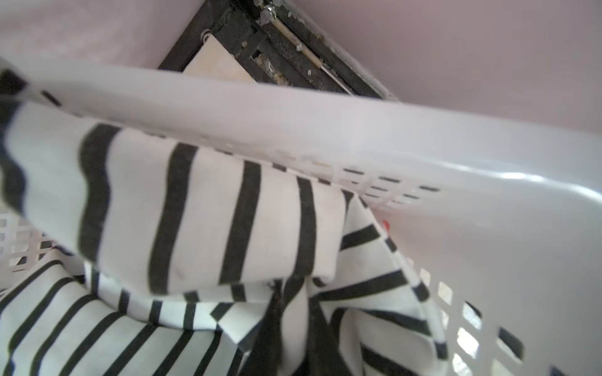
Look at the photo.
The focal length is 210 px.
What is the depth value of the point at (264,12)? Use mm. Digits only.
190
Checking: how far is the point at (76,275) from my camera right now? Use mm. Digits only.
132
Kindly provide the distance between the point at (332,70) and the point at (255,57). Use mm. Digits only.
70
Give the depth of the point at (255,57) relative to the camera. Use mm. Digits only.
191
